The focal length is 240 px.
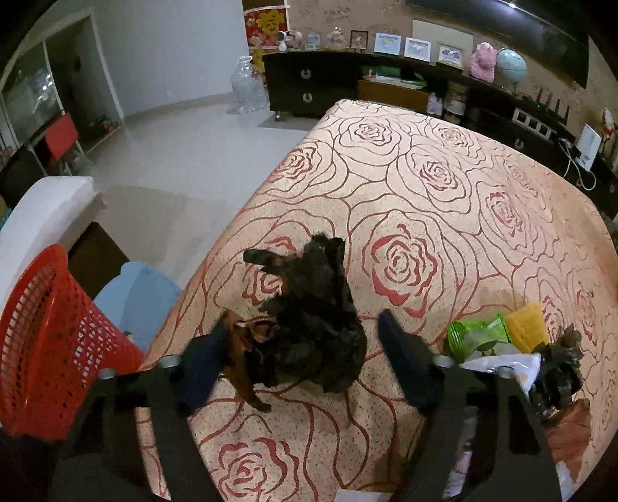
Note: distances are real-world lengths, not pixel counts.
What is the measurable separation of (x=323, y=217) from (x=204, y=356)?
0.511 feet

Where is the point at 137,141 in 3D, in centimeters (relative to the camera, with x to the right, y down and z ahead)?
(-150.6, -101.4, 154.5)

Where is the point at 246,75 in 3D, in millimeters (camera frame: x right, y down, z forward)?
(-412, -1237, 1259)

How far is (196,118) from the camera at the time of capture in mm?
1546

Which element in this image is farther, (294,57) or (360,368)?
(294,57)

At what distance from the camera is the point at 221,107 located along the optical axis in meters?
1.610

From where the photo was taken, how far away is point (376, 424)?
4.24 inches

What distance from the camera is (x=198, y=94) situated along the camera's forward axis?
1.719 m

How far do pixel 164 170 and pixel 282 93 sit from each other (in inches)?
30.66

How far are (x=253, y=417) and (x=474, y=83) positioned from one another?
1.278m

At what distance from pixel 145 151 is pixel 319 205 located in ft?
5.854

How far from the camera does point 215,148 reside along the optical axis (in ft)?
3.781

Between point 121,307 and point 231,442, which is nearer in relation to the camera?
point 231,442

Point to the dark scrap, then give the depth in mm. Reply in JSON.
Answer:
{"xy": [316, 328], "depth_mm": 96}

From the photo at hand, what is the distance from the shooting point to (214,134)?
1278 millimetres

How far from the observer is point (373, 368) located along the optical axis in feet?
0.424

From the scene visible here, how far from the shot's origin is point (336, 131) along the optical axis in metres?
0.306

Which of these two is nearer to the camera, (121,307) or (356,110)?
(121,307)
